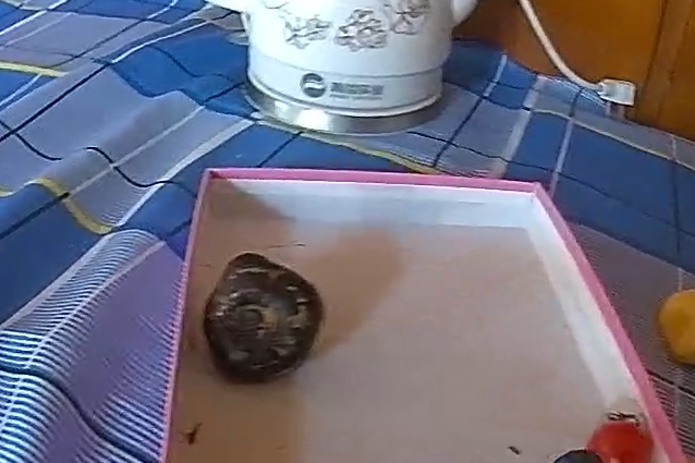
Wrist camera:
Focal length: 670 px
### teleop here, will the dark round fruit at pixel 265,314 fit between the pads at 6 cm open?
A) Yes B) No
A

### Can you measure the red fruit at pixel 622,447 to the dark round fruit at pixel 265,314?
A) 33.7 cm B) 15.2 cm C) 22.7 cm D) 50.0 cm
B

